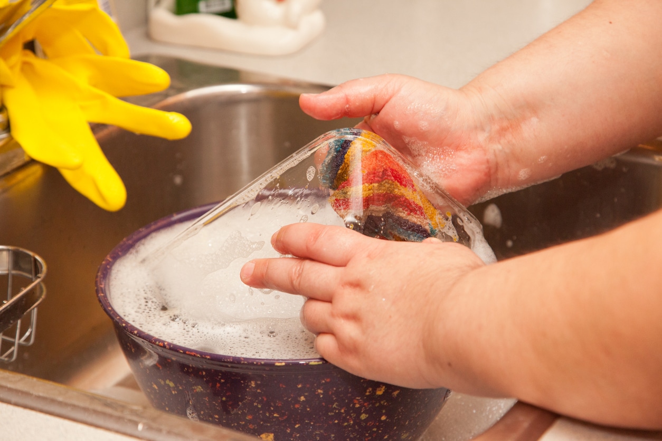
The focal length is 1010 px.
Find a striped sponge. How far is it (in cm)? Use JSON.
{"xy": [377, 191], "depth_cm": 73.0}
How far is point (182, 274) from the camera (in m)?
0.78
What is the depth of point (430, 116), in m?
0.84
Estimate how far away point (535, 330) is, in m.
0.57
